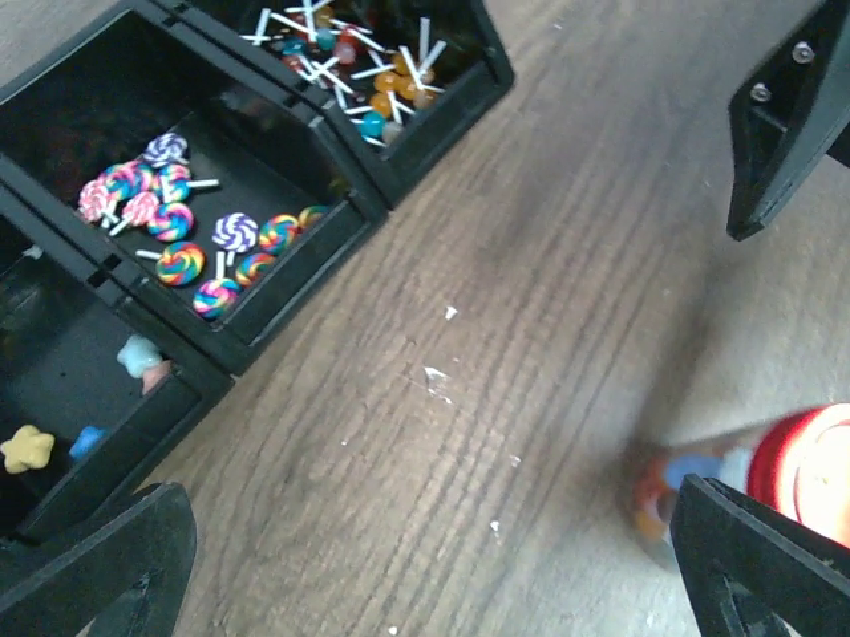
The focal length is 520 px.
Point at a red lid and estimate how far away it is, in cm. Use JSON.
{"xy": [801, 461], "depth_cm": 15.5}
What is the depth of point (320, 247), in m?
0.271
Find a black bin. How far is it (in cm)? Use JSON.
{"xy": [137, 78], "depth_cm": 30.3}
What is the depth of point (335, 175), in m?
0.275
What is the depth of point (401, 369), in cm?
29.0
